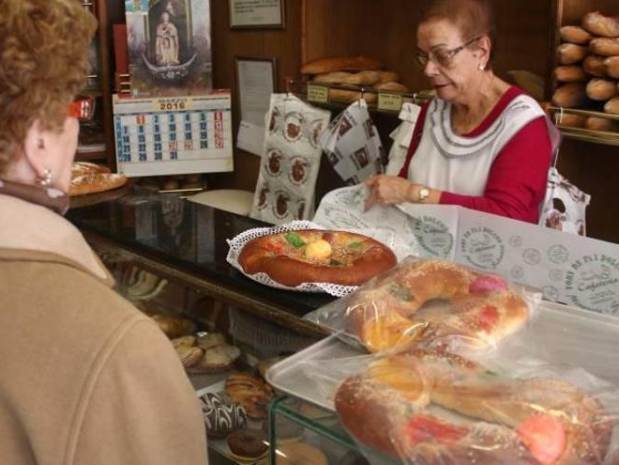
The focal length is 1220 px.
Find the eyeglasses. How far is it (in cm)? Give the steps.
Pixel: (441, 54)
Edge pixels: (416, 62), (480, 38)
Apparent size = √((480 - 416)² + (62 - 38)²) = 68 px
Actual size ≈ 14.4 cm
Depth = focal length · actual size / apparent size = 1220 · 14.4 / 68 = 258.4 cm
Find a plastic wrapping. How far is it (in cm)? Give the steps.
Pixel: (429, 307)
Edge pixels: (305, 317), (539, 300)
Apparent size = √((539 - 305)² + (317 - 300)²) = 235 px
Actual size ≈ 33.2 cm
Depth = focal length · actual size / apparent size = 1220 · 33.2 / 235 = 172.4 cm
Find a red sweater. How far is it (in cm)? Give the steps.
Pixel: (507, 167)
Edge pixels: (412, 141), (547, 180)
Apparent size = √((547 - 412)² + (180 - 141)²) = 141 px
Actual size ≈ 28.7 cm
Depth = focal length · actual size / apparent size = 1220 · 28.7 / 141 = 248.3 cm
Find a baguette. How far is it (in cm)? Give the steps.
Pixel: (340, 65)
Edge pixels: (301, 67), (381, 62)
Apparent size = √((381 - 301)² + (67 - 62)²) = 80 px
Actual size ≈ 22.3 cm
Depth = focal length · actual size / apparent size = 1220 · 22.3 / 80 = 340.1 cm
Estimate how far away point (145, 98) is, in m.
3.71
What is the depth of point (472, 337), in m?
1.64
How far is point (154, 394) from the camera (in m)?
1.53
